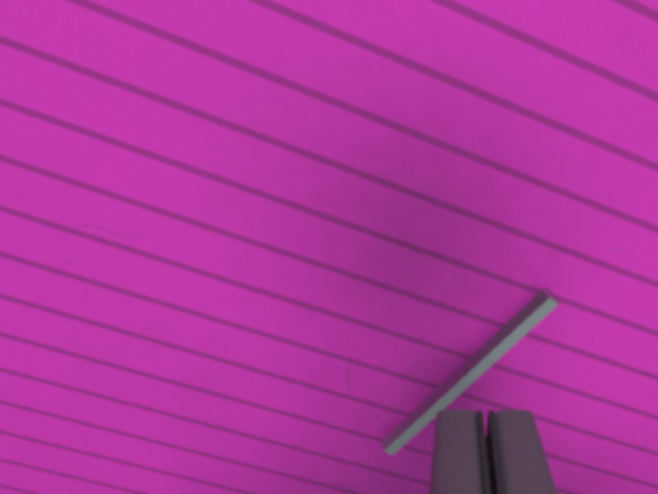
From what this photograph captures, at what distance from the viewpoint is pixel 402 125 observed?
0.125m

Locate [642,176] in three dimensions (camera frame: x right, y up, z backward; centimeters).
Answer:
(7.0, 1.6, -12.2)

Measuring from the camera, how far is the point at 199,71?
127mm

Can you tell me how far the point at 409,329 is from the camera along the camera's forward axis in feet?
0.482

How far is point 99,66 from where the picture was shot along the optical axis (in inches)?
5.13

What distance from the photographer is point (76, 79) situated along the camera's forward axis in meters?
0.132

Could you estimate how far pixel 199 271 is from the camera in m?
0.148

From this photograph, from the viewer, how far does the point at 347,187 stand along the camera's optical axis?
0.437 feet

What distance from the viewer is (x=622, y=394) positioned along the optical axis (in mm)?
147

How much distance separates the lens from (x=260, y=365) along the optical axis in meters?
0.158
